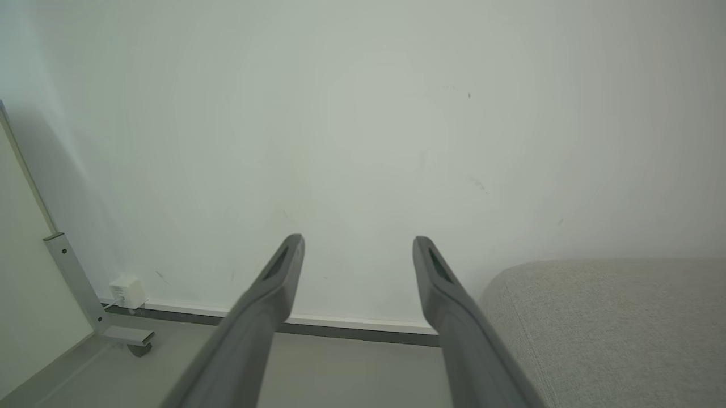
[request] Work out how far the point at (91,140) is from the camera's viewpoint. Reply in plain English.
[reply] The camera is 694 millimeters from the point at (91,140).
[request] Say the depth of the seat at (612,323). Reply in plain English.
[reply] It's 285 millimeters away.
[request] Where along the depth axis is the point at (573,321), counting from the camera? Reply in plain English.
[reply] It's about 307 millimeters away.
